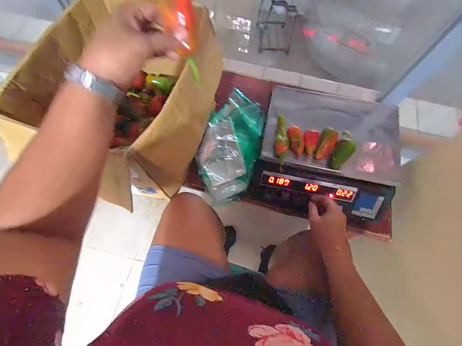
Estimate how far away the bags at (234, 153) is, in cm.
63.9
